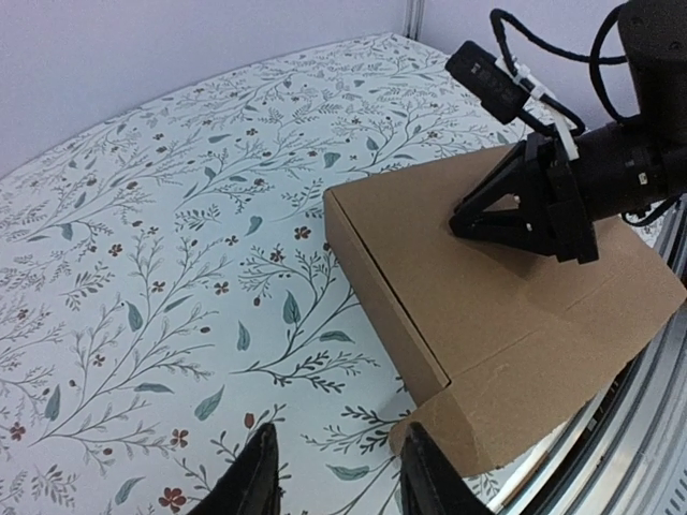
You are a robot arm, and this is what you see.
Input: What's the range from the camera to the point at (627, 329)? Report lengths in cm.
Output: 20 centimetres.
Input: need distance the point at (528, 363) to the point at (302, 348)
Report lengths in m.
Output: 0.16 metres.
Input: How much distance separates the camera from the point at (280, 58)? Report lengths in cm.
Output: 64 centimetres.
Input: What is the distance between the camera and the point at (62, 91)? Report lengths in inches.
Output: 17 inches.
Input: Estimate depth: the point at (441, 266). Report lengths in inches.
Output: 10 inches.
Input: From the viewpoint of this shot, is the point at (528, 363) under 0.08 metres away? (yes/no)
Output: No.
